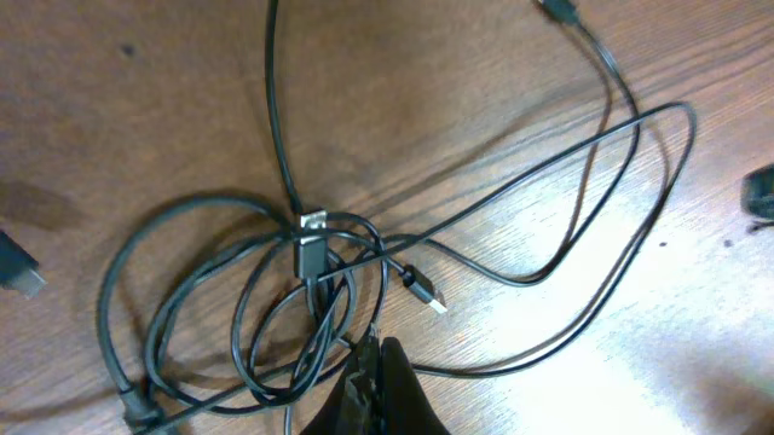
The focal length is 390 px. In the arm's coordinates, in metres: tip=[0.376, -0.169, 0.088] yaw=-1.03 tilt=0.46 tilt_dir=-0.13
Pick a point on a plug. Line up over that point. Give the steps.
Plug: at (417, 283)
Going straight down, the gripper lands at: (328, 272)
Gap right in the image: about 0.045 m
Gap up in the image: about -0.009 m
Image right, in the arm's axes = (cos(yaw), sin(yaw)) = (cos(-1.03), sin(-1.03)) = (0.515, -0.857)
Image up, in the arm's axes = (-sin(yaw), cos(yaw)) = (0.857, 0.515)
Move = gap right * image right + gap up * image up = 0.045 * (0.515, -0.857) + (-0.009) * (0.857, 0.515) = (0.015, -0.043) m
Target = tip + move = (0.376, -0.169) + (0.015, -0.043) = (0.391, -0.212) m
Distance to move = sqrt(0.015^2 + (-0.043)^2) = 0.046 m
Lined up before moving (within 0.02 m)? 0.046 >= 0.02, so no
